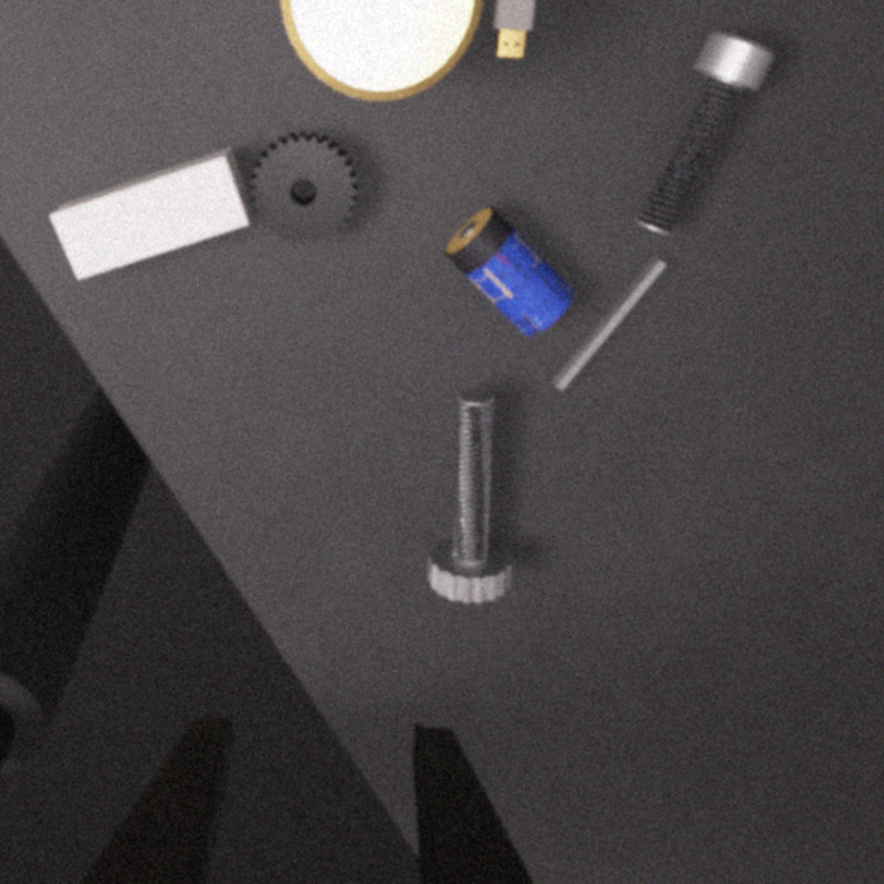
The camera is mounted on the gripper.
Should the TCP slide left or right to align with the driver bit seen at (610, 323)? Right
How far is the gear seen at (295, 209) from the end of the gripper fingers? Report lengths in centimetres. 35 cm
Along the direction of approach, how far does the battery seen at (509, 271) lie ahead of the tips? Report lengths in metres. 0.34 m
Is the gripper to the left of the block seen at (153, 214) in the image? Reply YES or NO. NO
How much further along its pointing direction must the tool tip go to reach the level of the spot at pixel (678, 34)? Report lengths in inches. 15 in
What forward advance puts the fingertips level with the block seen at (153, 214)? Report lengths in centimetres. 34 cm
